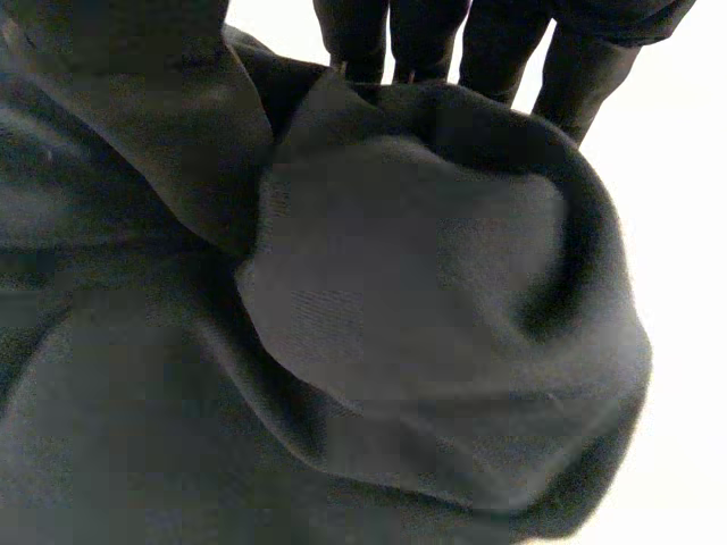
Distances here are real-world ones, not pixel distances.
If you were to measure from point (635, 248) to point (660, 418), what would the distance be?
19.9cm

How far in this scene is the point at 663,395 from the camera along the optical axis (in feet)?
1.669

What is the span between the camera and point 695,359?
52.2 cm

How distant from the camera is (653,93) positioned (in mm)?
582

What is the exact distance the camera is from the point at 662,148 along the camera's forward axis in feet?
1.865

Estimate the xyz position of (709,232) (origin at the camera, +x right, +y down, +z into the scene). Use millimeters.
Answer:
(437, -46, 553)

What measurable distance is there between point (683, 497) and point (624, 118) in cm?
45.4

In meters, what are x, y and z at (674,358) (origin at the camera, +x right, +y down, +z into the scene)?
(0.368, 0.105, 0.519)

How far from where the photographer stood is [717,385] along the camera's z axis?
523 mm

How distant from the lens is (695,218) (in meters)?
0.555

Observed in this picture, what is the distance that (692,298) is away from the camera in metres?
0.535

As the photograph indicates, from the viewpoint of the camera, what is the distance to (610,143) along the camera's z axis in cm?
56.3

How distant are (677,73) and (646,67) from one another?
43 millimetres

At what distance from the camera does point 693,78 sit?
1.943 feet

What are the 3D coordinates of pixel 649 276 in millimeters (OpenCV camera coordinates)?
(349, 9, 535)
